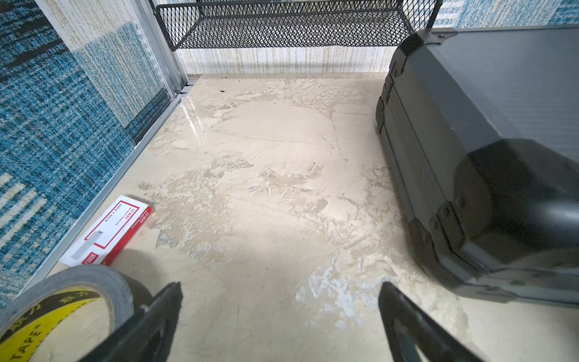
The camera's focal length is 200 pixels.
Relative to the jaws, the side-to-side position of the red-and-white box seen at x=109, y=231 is 16.1cm left.
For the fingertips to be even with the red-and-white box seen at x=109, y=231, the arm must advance 8.5cm.
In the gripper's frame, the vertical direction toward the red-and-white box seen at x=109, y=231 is down.
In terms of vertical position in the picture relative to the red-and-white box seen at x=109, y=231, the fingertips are further down.
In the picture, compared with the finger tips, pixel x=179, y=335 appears lower.
